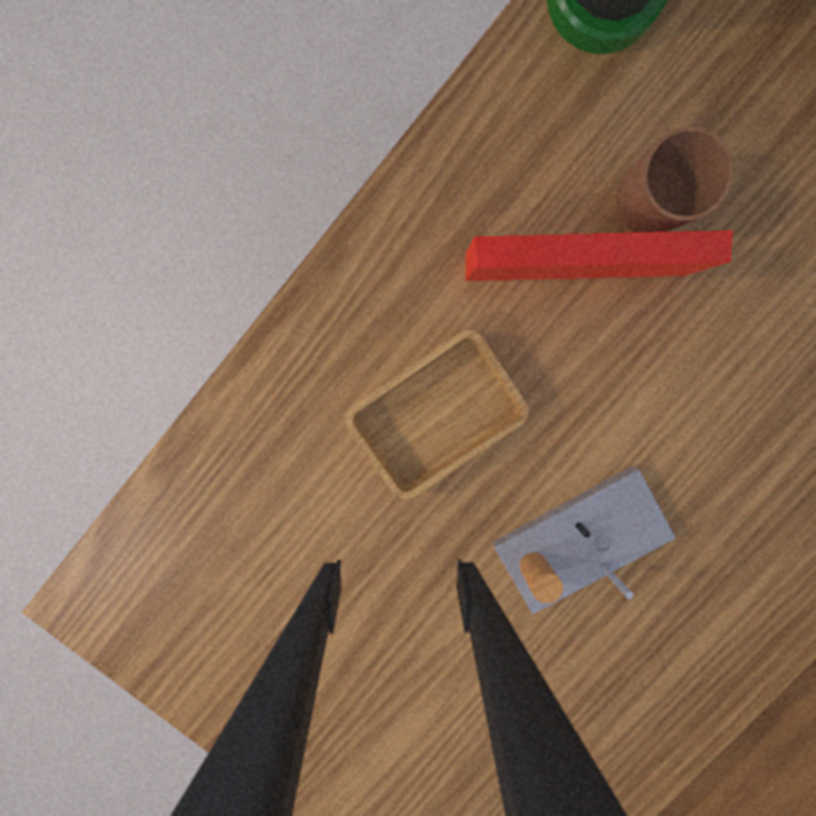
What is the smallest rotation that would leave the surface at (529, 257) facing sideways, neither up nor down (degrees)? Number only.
90
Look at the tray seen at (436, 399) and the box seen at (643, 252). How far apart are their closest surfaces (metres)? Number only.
0.041
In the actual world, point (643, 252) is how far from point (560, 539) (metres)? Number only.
0.234
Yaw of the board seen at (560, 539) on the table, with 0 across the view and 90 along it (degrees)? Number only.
30
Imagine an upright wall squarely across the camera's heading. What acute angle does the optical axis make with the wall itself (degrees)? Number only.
6
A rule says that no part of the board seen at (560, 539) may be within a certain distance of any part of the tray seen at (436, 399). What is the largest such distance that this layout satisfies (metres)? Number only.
0.079
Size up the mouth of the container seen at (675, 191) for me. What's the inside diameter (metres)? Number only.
0.057
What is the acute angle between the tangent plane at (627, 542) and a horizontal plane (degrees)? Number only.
0
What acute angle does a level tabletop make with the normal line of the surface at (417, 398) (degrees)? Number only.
90
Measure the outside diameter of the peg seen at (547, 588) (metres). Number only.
0.024
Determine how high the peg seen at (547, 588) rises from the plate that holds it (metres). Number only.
0.040
